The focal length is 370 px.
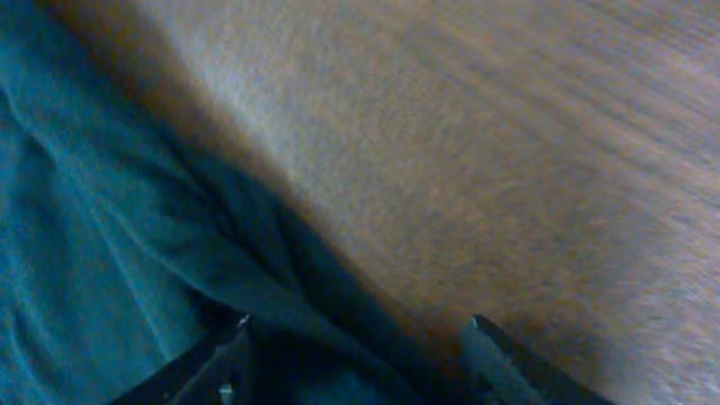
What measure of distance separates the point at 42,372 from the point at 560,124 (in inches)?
7.78

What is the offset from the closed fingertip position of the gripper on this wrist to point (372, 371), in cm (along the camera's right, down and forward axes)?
(0.5, 1.1, 0.4)

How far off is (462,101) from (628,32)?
1.81 inches

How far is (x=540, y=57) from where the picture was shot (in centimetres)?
10.3

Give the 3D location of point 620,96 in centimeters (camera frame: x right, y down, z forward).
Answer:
(7.0, -2.8, 9.6)

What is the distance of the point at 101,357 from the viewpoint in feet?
0.430

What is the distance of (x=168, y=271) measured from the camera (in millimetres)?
113

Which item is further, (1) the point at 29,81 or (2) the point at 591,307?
(1) the point at 29,81

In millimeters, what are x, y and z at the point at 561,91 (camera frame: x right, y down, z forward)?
(57, -30, 100)

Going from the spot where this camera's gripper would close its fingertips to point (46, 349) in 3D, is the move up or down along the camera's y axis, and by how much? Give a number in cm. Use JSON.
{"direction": "down", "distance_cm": 2.1}

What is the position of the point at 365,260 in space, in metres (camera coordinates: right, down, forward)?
(0.003, 0.018, 0.112)

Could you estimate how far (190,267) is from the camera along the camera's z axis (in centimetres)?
10.8

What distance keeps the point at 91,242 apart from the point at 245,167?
0.069 meters

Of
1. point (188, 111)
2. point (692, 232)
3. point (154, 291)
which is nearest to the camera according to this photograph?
point (692, 232)

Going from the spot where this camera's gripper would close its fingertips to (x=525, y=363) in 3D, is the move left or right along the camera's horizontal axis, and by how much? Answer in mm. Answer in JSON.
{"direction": "right", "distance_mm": 31}

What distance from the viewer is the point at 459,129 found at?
0.107 meters

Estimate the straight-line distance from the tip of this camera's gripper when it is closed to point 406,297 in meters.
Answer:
0.020

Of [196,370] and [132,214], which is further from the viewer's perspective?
[132,214]

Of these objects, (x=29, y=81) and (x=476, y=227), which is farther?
(x=29, y=81)

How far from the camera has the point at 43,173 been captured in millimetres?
146

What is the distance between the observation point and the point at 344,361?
0.327 ft

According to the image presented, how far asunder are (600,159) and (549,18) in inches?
1.68

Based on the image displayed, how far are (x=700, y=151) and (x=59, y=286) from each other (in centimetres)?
21.1

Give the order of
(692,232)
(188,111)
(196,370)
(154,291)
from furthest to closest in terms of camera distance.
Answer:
(188,111)
(154,291)
(692,232)
(196,370)

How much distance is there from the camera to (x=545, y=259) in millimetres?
98

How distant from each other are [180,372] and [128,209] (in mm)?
73

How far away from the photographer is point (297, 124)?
0.122m
